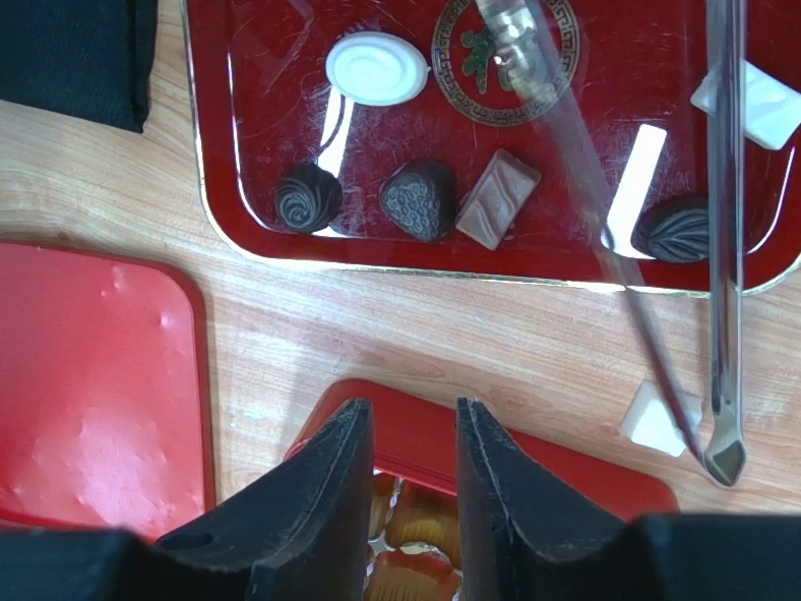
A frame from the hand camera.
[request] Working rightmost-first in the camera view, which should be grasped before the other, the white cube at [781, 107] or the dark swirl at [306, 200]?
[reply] The white cube
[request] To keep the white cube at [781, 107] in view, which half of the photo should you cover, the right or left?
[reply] Left
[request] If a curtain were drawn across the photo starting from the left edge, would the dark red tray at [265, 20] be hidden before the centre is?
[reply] Yes
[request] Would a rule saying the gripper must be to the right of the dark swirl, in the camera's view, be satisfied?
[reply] Yes
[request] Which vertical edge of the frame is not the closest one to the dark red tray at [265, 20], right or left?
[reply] Right
